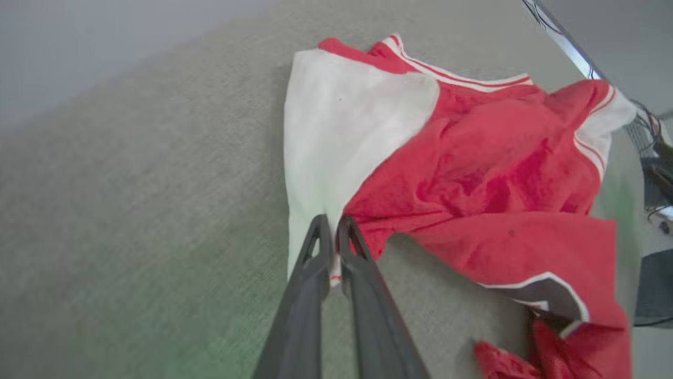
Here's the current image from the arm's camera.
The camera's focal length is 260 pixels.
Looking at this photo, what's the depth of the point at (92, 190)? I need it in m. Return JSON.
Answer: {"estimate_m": 0.128}
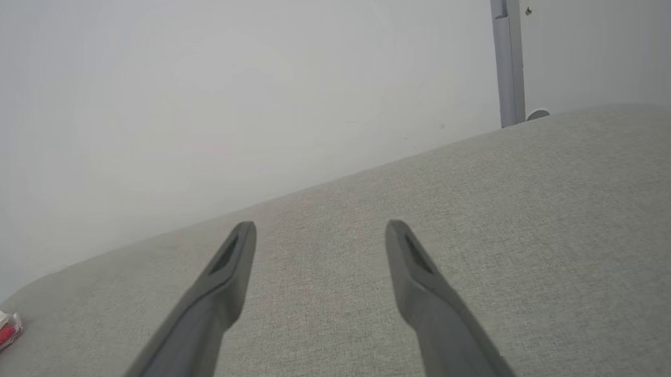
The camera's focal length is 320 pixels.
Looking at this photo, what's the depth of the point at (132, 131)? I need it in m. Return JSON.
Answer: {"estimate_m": 0.555}
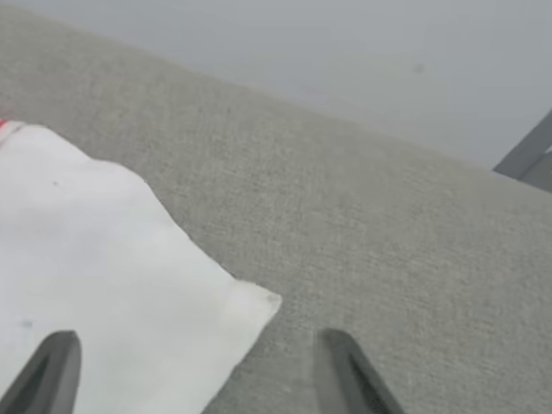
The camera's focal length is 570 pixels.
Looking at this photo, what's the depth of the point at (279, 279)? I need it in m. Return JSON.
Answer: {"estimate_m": 0.238}
